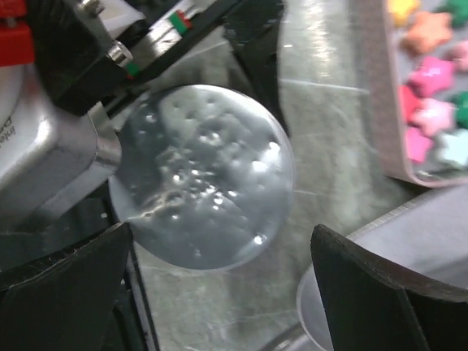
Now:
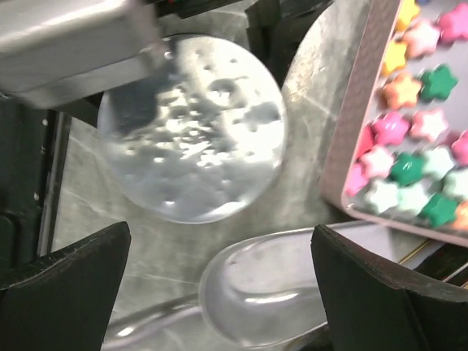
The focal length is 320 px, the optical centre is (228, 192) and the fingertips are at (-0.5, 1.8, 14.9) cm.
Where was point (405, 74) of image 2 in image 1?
[422, 12]
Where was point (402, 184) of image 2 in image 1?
out of view
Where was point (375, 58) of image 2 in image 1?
[379, 17]
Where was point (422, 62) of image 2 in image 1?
out of view
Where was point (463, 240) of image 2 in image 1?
out of view
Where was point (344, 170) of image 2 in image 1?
[396, 142]
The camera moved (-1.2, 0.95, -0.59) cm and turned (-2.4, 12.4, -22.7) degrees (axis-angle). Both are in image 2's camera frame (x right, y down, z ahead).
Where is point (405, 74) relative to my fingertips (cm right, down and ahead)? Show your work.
Same point in image 1: (422, 12)
Lens distortion: small, but the parallax is too slight for a reliable depth
Depth by eye ≈ 21.3 cm
Right of the camera ≈ 11.9 cm
Down from the camera ≈ -8.0 cm
From the fingertips = (right, down, depth) - fingertips = (11.9, -8.0, 21.3) - (-0.5, 1.8, 14.9) = (12.4, -9.8, 6.4) cm
Would closing now pinch that exact spot? no
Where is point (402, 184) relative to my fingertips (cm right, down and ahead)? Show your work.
Same point in image 1: out of view, so can't triangulate
Depth by eye ≈ 22.7 cm
Right of the camera = (x - centre x) * depth / focal length = (402 - 228) * 22.7 / 320 = 12.3 cm
Down from the camera = (y - centre y) * depth / focal length = (184 - 192) * 22.7 / 320 = -0.6 cm
From the fingertips = (right, down, depth) - fingertips = (12.3, -0.6, 22.7) - (-0.5, 1.8, 14.9) = (12.8, -2.4, 7.8) cm
Would closing now pinch that exact spot? no
